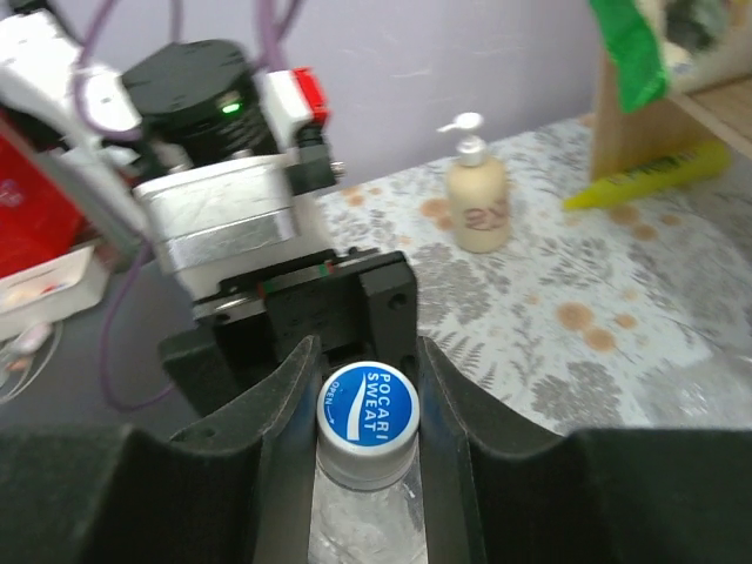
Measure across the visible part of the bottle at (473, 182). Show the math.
Physical size ≈ 7.2 cm
Endpoints: (446, 187), (506, 178)
Size in the image = sqrt((506 - 446)^2 + (187 - 178)^2) = 61 px
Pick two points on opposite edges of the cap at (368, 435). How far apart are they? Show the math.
Physical size ≈ 3.5 cm
Endpoints: (368, 362), (368, 490)
Size in the image = 490 - 362 = 128 px
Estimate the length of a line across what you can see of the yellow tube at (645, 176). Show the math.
Physical size ≈ 3.9 cm
Endpoints: (642, 165), (651, 193)
Size in the image = sqrt((651 - 642)^2 + (193 - 165)^2) = 29 px
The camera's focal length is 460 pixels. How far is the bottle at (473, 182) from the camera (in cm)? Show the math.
Depth = focal length * physical size / size in the image = 460 * 7.2 / 61 = 54.3 cm
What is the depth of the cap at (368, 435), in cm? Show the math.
Depth = focal length * physical size / size in the image = 460 * 3.5 / 128 = 12.6 cm
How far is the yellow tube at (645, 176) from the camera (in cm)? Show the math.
Depth = focal length * physical size / size in the image = 460 * 3.9 / 29 = 61.9 cm
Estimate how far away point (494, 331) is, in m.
0.557
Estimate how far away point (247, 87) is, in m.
0.196
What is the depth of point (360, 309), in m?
0.200
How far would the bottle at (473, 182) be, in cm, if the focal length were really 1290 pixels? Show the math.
Depth = focal length * physical size / size in the image = 1290 * 7.2 / 61 = 152.3 cm
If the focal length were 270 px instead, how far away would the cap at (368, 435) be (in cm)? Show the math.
Depth = focal length * physical size / size in the image = 270 * 3.5 / 128 = 7.4 cm
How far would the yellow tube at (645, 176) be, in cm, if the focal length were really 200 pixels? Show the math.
Depth = focal length * physical size / size in the image = 200 * 3.9 / 29 = 26.9 cm
